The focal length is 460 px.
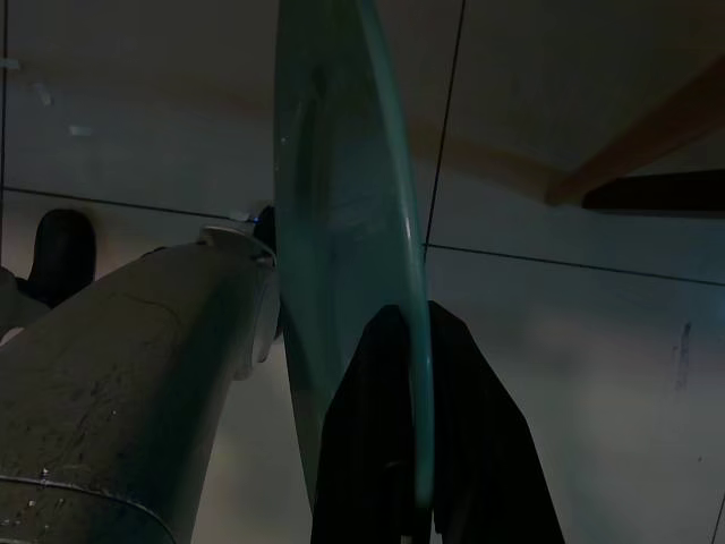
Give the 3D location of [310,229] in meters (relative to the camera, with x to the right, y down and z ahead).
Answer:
(-0.021, -0.013, 0.182)

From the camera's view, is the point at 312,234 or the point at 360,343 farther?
the point at 312,234

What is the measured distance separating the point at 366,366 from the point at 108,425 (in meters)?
0.073

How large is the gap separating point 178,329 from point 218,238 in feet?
0.516

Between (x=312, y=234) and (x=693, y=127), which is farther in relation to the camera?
(x=693, y=127)

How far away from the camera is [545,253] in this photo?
68.1 cm

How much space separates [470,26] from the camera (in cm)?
63.7

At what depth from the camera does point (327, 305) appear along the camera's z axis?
0.557ft

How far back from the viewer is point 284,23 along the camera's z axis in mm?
169

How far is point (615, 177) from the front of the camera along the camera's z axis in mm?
530

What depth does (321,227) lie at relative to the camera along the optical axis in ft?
0.559

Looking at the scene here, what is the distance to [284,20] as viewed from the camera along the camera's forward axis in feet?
0.554

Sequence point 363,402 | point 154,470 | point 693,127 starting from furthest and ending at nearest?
point 693,127 → point 154,470 → point 363,402

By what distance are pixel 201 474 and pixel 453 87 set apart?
62.3 cm

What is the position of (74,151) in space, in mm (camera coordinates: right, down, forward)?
(-382, -147, 599)

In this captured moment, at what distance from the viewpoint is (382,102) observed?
79 mm

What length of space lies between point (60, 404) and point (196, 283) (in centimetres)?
8.6

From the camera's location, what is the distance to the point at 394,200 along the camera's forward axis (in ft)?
0.267

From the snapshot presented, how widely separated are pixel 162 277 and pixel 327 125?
0.093 meters

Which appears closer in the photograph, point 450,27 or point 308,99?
point 308,99

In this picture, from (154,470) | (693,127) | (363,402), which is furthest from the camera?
(693,127)

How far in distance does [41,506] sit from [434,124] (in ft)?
2.060

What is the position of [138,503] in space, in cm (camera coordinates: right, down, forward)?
(-4.9, 5.2, 9.8)
